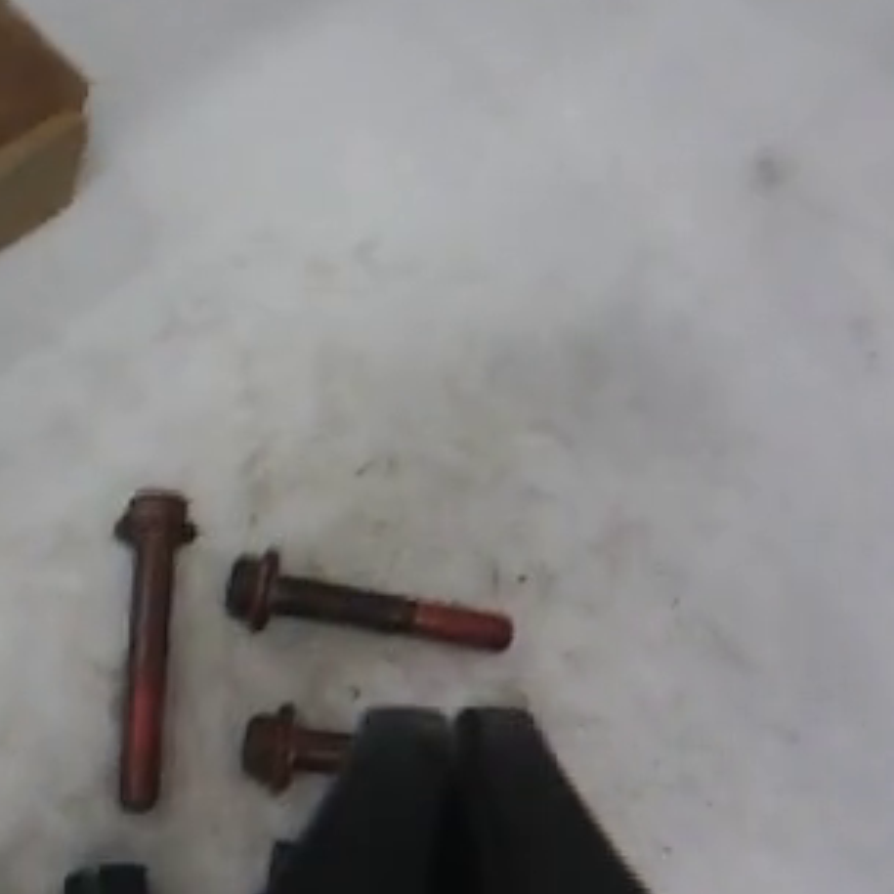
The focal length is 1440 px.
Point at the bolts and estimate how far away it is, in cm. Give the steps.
Pixel: (153, 646)
Endpoints: (155, 490), (155, 804)
Size in pixels = 804 - 490 = 314 px
Physical size ≈ 7.3 cm
Depth = focal length * physical size / size in pixels = 1440 * 7.3 / 314 = 33.5 cm
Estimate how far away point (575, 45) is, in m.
0.483
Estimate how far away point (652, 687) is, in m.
0.377
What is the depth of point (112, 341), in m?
0.387
